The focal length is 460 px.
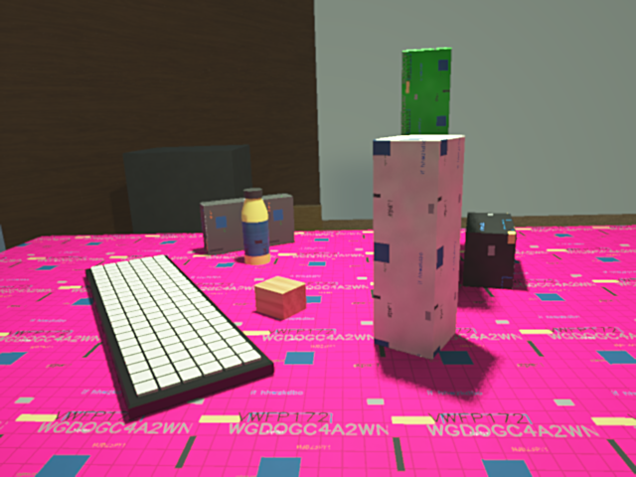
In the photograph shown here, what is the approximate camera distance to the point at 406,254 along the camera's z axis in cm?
44.5

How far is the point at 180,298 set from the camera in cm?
59.1

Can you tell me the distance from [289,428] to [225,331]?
161 millimetres

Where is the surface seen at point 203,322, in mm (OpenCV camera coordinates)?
(-129, 94, 519)

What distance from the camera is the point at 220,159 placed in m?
2.662

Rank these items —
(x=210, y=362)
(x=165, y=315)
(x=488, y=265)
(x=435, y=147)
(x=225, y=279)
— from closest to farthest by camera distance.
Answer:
(x=435, y=147) → (x=210, y=362) → (x=165, y=315) → (x=488, y=265) → (x=225, y=279)

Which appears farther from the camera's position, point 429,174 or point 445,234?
point 445,234

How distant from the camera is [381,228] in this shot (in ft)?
1.492

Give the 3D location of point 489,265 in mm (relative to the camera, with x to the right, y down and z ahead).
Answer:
(232, 37, 628)

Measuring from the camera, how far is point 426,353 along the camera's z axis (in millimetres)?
458

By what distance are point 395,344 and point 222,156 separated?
7.684 ft

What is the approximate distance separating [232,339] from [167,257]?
0.355 meters

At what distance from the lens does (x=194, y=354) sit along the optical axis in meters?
0.449

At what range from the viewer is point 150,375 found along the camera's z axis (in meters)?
0.414

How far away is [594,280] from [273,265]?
0.477m

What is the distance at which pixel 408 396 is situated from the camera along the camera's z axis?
1.310 feet

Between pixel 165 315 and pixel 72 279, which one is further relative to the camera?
pixel 72 279
